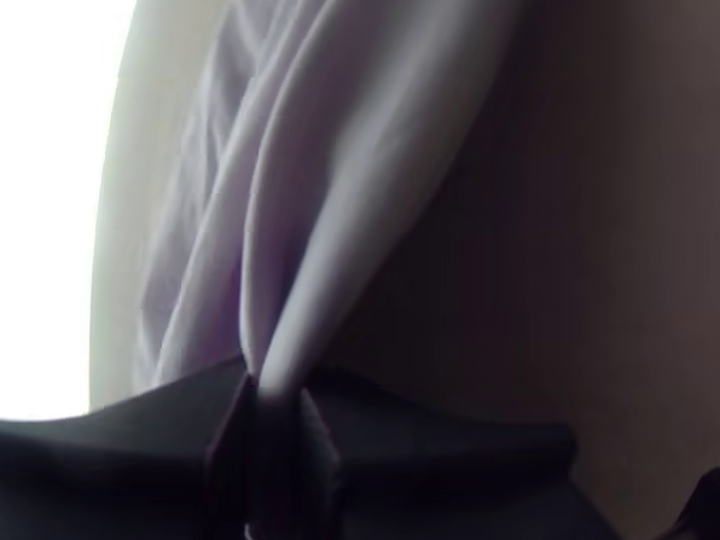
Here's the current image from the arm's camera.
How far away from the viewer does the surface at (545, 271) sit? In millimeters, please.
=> Relative to the camera, the surface at (545, 271) sits at a depth of 100 mm.
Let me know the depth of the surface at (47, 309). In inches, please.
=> The estimated depth of the surface at (47, 309) from the camera is 14.3 in.
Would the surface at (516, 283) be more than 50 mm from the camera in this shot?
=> yes
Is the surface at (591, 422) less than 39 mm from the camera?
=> no
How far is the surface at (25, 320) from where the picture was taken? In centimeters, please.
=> From where the picture was taken, the surface at (25, 320) is about 34.4 cm away.
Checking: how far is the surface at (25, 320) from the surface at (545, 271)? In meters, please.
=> A straight line from the surface at (25, 320) to the surface at (545, 271) would be 0.477 m long.
